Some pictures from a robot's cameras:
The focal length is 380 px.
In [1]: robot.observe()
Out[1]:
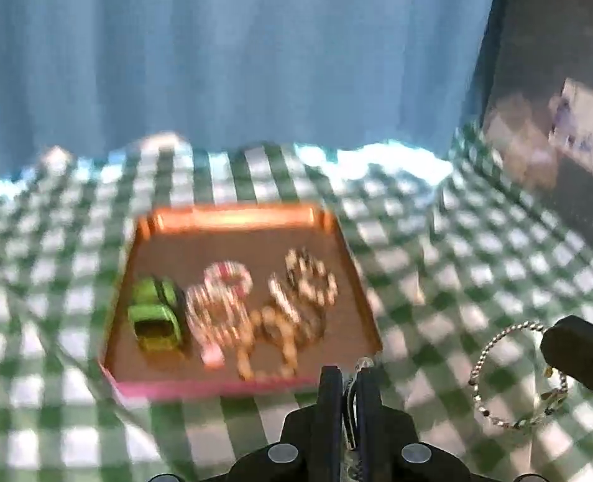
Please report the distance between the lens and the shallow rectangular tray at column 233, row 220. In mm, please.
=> 475
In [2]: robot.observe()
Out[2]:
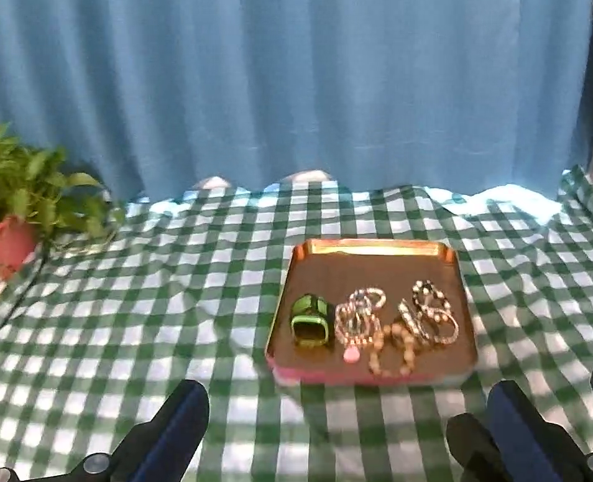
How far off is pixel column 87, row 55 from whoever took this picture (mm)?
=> 573
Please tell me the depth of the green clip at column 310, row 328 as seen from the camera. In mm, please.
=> 445
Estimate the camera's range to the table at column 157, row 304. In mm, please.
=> 540
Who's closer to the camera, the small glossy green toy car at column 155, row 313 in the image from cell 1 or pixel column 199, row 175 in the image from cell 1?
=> small glossy green toy car at column 155, row 313 in the image from cell 1
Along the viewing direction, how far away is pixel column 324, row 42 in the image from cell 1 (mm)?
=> 504
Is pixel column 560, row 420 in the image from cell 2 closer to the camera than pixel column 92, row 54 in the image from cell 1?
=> yes
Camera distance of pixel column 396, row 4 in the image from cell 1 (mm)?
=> 476
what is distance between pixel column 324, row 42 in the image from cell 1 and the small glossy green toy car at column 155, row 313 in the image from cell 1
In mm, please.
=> 431
